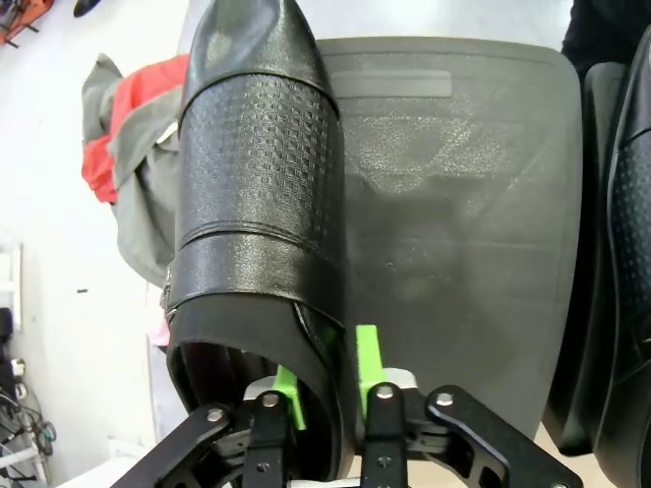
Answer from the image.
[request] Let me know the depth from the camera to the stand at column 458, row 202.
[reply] around 18.4 cm
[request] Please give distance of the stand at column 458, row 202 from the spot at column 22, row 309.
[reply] around 237.8 cm
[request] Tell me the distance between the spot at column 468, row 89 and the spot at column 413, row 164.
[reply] around 5.0 cm
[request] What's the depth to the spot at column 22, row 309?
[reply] around 161.6 cm
